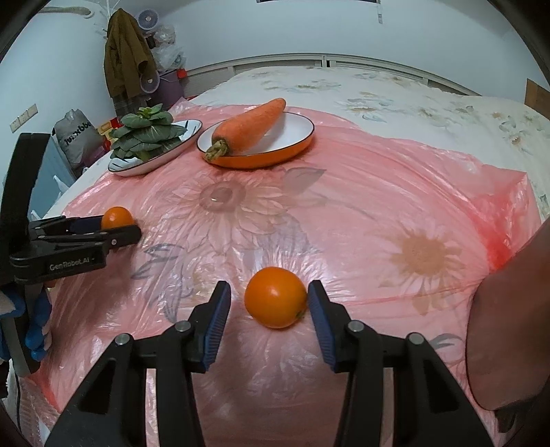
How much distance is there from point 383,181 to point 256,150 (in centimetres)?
15.4

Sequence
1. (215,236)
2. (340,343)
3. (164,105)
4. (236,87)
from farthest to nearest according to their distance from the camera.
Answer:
(164,105) → (236,87) → (215,236) → (340,343)

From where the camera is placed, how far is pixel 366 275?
0.134 meters

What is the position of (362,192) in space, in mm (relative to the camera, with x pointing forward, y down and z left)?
(188, -37, -90)

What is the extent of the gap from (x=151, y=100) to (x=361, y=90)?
1787mm

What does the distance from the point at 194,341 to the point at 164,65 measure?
2107 millimetres

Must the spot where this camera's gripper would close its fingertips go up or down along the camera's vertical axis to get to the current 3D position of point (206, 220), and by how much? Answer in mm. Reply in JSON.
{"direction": "up", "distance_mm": 46}

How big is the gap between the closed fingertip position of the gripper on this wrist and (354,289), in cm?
5.6

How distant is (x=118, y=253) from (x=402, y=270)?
9.99 inches

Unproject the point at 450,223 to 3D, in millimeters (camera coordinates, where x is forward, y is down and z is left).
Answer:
(148, -7, -175)

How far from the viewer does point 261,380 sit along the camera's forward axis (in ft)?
0.325

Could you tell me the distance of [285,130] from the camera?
28.4 centimetres

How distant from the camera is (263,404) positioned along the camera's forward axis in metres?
0.088

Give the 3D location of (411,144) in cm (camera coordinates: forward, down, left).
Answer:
(23.6, -12.3, -20.5)

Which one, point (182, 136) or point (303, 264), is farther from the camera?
point (182, 136)

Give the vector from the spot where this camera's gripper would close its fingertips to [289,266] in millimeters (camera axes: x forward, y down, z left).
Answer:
(17, -11, -13)

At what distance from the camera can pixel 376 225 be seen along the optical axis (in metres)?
0.160

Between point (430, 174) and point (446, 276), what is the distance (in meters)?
0.133

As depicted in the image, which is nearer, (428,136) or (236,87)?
(428,136)

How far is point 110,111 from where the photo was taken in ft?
3.818

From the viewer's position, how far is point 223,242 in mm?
167

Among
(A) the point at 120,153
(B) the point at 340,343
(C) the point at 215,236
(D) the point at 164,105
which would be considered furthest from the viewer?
(D) the point at 164,105

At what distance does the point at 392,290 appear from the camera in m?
0.124

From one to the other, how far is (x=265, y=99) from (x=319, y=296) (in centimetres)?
48.8

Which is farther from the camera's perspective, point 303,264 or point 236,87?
point 236,87

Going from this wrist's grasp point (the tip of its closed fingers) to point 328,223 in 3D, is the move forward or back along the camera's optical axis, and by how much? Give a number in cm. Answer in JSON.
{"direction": "forward", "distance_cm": 3.9}

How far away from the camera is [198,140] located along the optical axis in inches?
11.11
